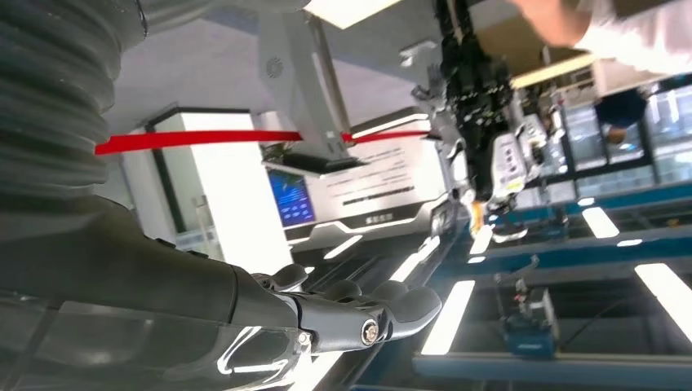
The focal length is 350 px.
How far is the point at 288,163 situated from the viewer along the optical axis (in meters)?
1.522
